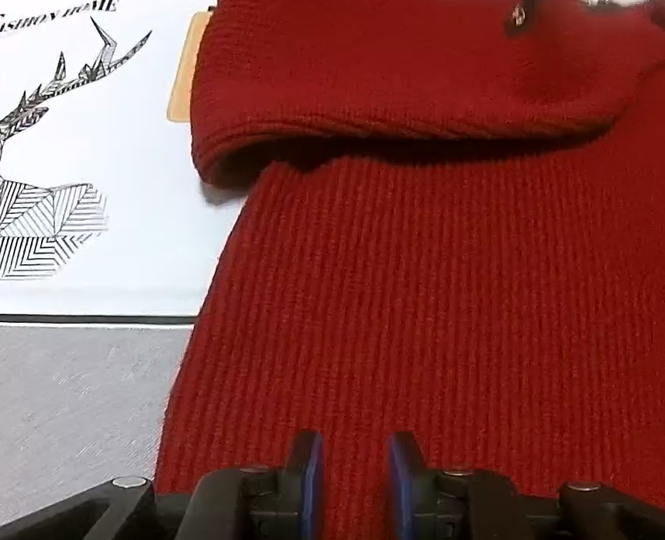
> depth check: pixel (425, 522) vs pixel (80, 69), which is farther
Tell me briefly.
Of pixel (425, 522) and pixel (80, 69), the one farther from the camera is pixel (80, 69).
> depth check: pixel (457, 69) vs pixel (55, 55), which is farther
Tell me briefly.
Of pixel (457, 69) and pixel (55, 55), the one farther from the camera is pixel (55, 55).
> depth check: pixel (51, 46) vs pixel (280, 10), which is farther
Tell me briefly.
Of pixel (51, 46) and pixel (280, 10), the one farther from the camera is pixel (51, 46).
> Now find how far pixel (280, 10) is from pixel (51, 46). Answer in centimeters. Tell me briefly.
The straight-line distance between pixel (51, 46) and pixel (280, 10) is 18.5 cm.
> Distance from pixel (55, 55) to pixel (457, 69)? Answer in centimeters. Tell me briefly.
The 3D distance between pixel (457, 69) and pixel (55, 55) comes to 27.7 cm.
> Between pixel (425, 522) and pixel (222, 52), what's the distance? Answer in centimeters. Tell me briefly.
Straight-line distance, pixel (425, 522) to pixel (222, 52): 27.3 cm.
> i need the depth for pixel (222, 52)
Answer in centimeters. Tell me briefly.
Pixel (222, 52) appears at a camera distance of 29.8 cm.
